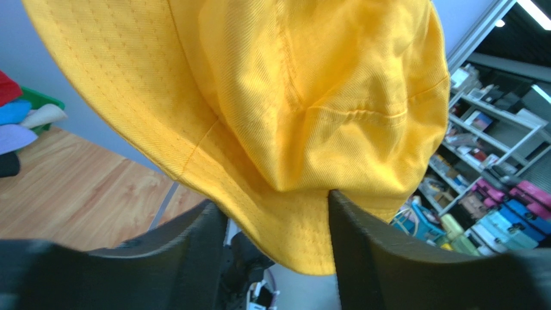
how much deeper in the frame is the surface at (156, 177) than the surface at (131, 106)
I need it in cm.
about 63.7 cm
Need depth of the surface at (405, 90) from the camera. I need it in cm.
about 14.7 cm
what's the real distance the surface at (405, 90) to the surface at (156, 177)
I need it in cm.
about 72.2 cm
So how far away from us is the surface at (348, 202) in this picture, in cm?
about 12.0 cm
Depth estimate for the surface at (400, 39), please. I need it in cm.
about 13.9 cm
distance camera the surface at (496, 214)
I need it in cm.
about 346.3 cm
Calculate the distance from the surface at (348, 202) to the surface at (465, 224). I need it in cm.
about 450.1 cm
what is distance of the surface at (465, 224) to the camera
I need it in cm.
about 375.6 cm
